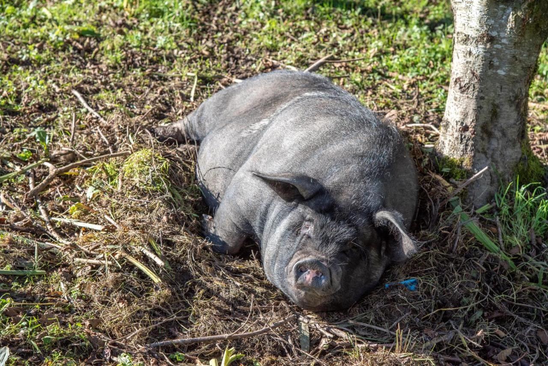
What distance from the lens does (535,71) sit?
4.82 m

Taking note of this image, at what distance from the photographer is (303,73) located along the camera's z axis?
6.11 metres

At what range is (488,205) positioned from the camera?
16.3ft

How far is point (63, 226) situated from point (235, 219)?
1.51 metres

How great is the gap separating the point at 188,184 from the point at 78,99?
193 cm

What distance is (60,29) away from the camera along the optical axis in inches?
291

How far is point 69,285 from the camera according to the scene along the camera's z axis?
4.30m

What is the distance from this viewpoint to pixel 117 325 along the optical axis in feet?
13.0

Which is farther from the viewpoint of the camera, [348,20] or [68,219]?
[348,20]

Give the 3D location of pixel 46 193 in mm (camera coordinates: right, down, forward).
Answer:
(-2124, 98, 5262)

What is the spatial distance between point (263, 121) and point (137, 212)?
148cm

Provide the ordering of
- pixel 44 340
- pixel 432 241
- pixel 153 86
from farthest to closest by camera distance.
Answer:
pixel 153 86
pixel 432 241
pixel 44 340

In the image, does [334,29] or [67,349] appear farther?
[334,29]

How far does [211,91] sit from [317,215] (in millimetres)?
3271

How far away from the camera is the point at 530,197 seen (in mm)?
5027

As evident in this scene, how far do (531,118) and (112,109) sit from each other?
4.73 metres

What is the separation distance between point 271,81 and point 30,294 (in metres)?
3.15

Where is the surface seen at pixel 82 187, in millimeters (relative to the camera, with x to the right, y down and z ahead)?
(-1807, 38, 5328)

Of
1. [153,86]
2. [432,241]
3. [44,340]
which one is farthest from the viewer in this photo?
[153,86]

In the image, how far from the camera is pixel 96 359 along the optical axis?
3789mm

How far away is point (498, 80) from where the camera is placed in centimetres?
474

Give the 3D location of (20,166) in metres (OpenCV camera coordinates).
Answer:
(-2.49, -0.16, 5.54)
